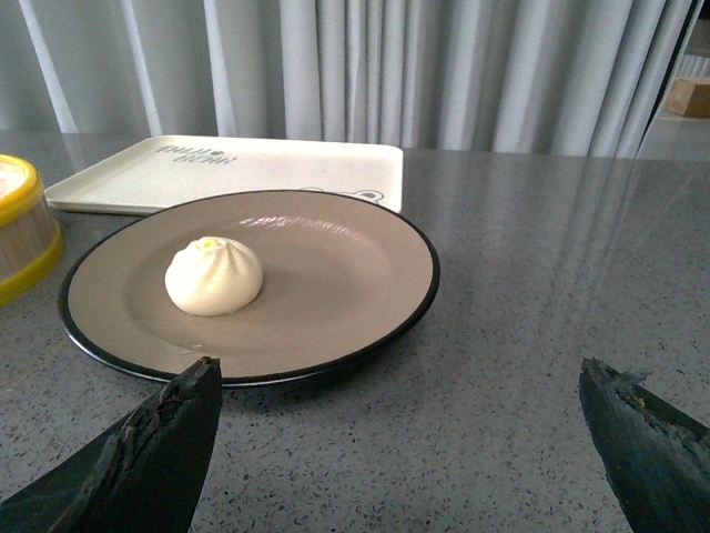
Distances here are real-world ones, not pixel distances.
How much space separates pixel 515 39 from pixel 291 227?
19.12 inches

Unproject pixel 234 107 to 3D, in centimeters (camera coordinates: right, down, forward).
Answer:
(-18.8, -25.6, 68.3)

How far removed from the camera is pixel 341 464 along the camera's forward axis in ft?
0.676

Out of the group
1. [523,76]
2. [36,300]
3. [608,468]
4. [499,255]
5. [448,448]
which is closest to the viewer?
[608,468]

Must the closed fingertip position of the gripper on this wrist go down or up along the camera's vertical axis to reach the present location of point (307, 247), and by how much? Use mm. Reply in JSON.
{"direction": "up", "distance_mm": 42}

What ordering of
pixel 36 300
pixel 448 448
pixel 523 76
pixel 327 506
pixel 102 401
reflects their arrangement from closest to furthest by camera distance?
pixel 327 506, pixel 448 448, pixel 102 401, pixel 36 300, pixel 523 76

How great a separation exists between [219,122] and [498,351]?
0.606 metres

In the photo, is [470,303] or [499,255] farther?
[499,255]

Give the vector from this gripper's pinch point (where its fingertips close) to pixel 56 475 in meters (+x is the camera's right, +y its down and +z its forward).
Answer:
(-0.051, 0.007, -0.037)

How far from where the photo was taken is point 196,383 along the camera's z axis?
8.6 cm

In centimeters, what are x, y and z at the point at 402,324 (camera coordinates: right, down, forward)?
(2.3, 2.6, 22.1)

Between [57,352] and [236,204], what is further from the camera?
[236,204]

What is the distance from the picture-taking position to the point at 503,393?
0.247 metres

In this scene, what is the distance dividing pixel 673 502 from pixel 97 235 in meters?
0.458

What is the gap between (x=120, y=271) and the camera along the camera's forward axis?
274 mm

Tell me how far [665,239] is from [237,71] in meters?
0.595

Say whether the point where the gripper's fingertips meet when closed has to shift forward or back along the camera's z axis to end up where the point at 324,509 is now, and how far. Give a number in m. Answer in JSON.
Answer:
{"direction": "forward", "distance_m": 0.087}

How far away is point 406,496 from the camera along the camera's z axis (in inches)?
7.59

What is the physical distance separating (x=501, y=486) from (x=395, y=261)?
146 mm

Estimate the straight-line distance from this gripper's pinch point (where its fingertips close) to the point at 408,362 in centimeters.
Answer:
17.3

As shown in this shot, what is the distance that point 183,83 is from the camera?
0.694 metres

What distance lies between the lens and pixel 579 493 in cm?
19.5

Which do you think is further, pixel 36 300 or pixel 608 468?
pixel 36 300

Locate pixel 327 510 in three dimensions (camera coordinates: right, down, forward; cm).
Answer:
(-1.2, 10.1, 18.7)

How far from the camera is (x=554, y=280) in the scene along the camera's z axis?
0.357 metres

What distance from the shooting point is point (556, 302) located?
328 millimetres

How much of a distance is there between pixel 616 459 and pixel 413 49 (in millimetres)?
642
